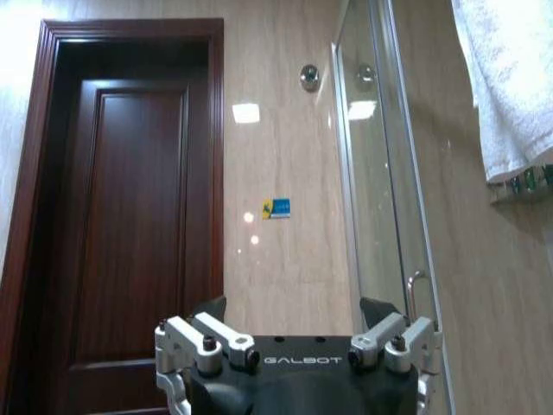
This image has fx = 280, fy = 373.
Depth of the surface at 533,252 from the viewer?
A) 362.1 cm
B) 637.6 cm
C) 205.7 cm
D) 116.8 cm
D
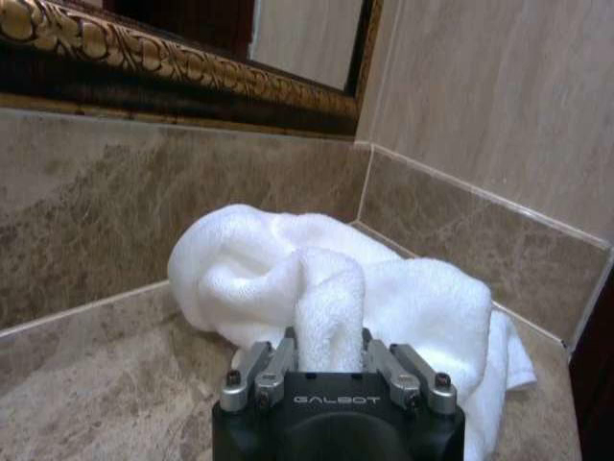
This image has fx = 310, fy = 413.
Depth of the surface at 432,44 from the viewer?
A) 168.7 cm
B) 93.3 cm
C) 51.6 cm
C
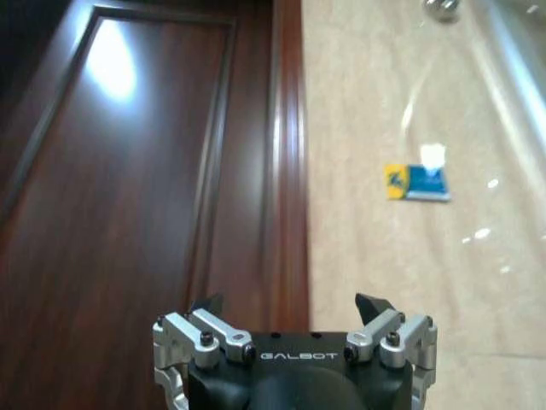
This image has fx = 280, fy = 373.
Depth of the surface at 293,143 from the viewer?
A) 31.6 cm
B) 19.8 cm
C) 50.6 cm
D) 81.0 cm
C
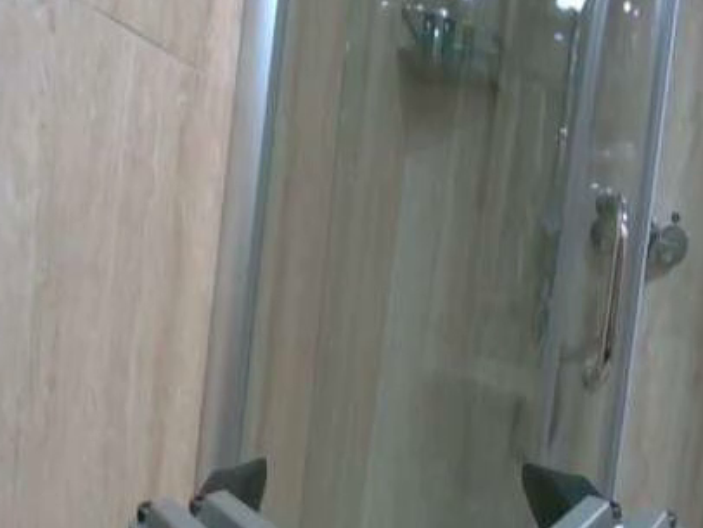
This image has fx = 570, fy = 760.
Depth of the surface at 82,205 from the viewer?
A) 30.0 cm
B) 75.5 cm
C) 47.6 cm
C
